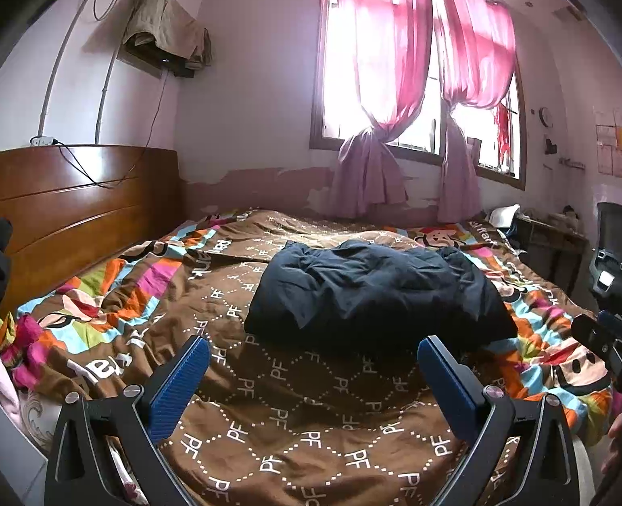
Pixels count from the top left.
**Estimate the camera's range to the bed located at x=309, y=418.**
Its depth is about 30.0 cm.

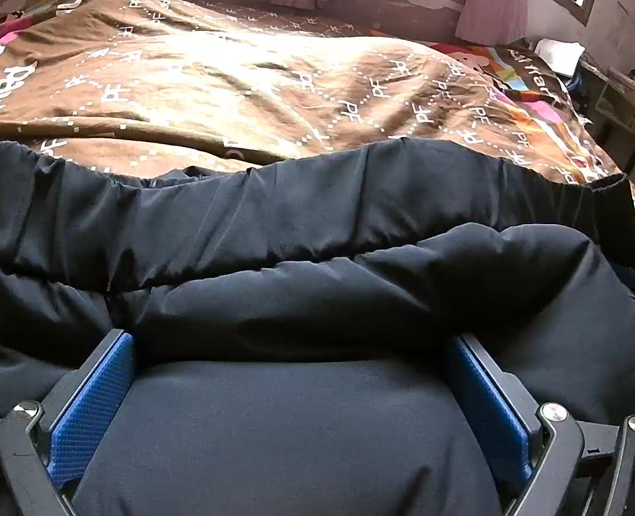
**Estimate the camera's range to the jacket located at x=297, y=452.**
Its depth is about 8.8 cm.

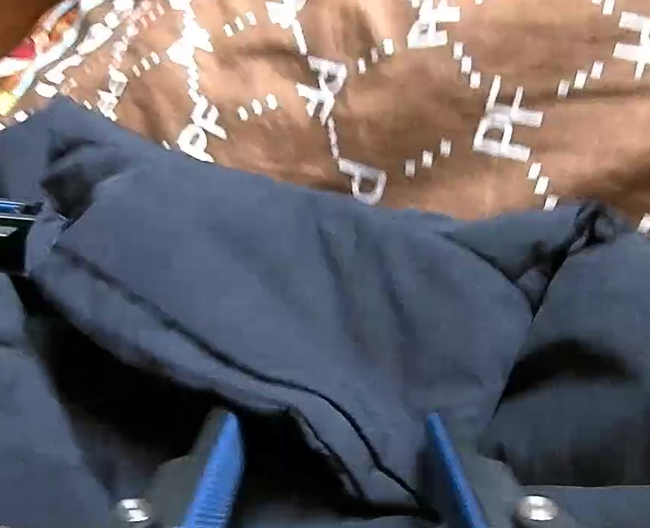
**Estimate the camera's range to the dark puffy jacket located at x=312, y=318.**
Its depth is about 13.7 cm.

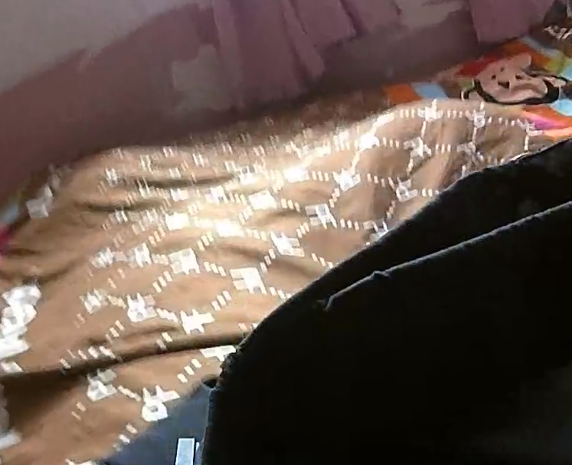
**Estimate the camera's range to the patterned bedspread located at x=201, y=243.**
Its depth is about 47.7 cm.

